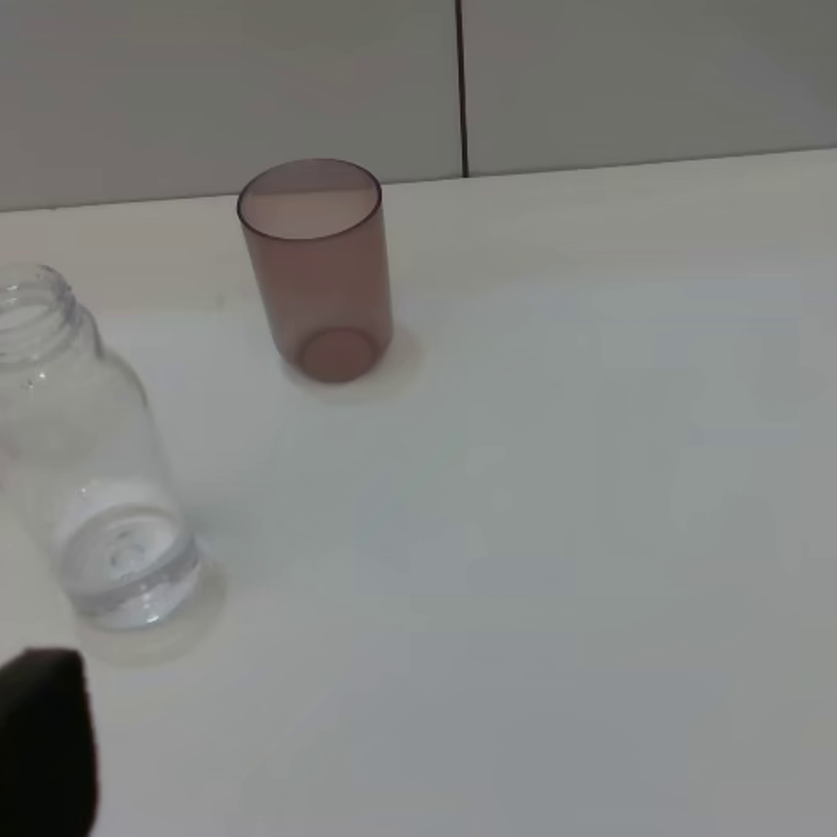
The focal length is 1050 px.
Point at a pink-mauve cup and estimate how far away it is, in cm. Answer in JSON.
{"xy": [318, 267], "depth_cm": 49.7}
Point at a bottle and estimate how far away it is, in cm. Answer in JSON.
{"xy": [74, 450], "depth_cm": 38.5}
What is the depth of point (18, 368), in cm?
36.4
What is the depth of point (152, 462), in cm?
41.6
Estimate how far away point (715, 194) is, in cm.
65.5
